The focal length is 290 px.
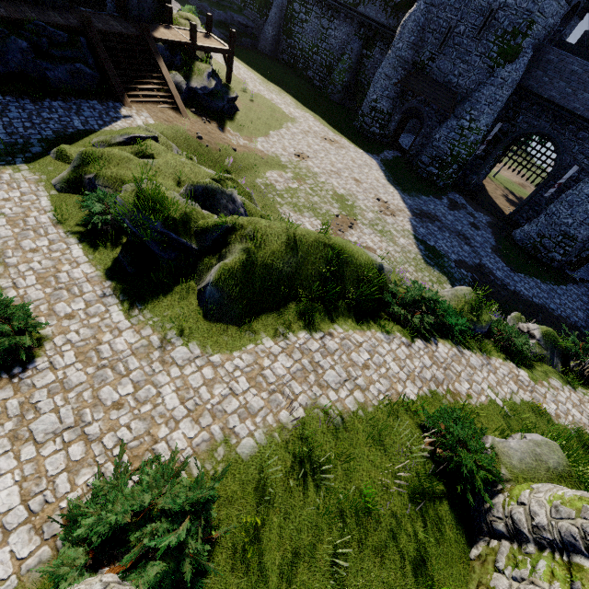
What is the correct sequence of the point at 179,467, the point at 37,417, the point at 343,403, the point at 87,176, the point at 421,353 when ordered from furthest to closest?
the point at 87,176 > the point at 421,353 > the point at 343,403 > the point at 37,417 > the point at 179,467

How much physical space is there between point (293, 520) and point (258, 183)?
1707cm

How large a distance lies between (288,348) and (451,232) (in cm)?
1955

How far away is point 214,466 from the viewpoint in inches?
232

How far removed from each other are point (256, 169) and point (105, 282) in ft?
45.0

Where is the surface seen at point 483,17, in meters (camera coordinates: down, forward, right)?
(-20.73, 22.00, 14.13)

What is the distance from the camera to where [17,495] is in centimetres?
488

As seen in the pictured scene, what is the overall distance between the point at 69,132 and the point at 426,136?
27.9 metres

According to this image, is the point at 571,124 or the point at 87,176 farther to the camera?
the point at 571,124

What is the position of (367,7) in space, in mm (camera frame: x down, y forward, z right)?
(-28732, 29516, 7333)

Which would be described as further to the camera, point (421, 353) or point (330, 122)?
point (330, 122)

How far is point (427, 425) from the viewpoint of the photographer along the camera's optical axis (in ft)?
23.9

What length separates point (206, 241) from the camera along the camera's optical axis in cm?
910

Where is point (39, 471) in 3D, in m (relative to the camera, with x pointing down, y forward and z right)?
(3.11, 5.17, -4.48)

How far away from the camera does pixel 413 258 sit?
59.4 feet

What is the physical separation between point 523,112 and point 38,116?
33.6 meters

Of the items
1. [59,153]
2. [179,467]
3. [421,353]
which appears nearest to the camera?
[179,467]

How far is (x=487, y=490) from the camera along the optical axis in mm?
7148

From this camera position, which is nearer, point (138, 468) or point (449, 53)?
point (138, 468)

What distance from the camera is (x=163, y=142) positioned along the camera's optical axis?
14227 mm

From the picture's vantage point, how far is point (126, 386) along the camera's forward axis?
652 cm

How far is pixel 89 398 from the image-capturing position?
6172 mm

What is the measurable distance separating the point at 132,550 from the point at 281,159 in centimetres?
2165
